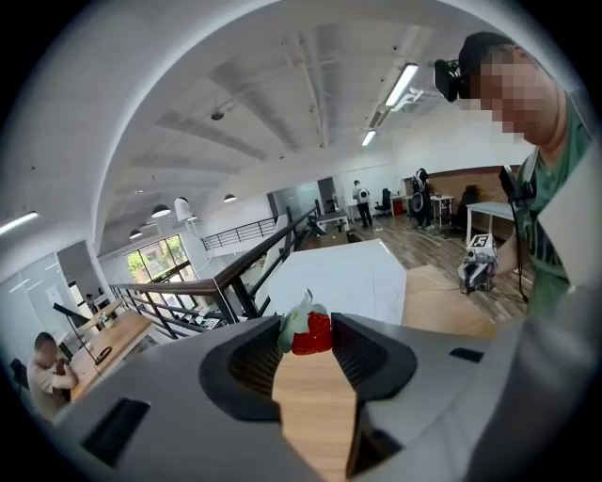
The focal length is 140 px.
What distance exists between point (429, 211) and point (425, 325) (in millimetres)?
3826

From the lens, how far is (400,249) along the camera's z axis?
2494 millimetres

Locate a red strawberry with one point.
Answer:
(311, 332)

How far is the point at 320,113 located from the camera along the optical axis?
268.7cm

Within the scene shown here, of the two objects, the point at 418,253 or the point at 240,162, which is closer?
the point at 418,253

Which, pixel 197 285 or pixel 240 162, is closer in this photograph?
pixel 197 285

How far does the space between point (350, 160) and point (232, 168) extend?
15.976 ft

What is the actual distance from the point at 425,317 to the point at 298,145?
6178 mm

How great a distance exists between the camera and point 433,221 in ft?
9.940

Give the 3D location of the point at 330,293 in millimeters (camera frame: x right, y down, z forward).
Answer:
(85, 154, 426)

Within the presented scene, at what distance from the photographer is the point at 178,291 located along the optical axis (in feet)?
2.422

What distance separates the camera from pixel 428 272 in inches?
24.45

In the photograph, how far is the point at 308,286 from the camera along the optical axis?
44.5 cm

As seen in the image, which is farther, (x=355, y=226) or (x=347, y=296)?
(x=355, y=226)

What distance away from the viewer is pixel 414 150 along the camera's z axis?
3.302m

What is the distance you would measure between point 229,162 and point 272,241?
5.302 meters

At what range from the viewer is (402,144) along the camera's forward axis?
3.782 m

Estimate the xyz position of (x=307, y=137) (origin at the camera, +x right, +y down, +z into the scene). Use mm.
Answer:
(134, -3762, 4358)
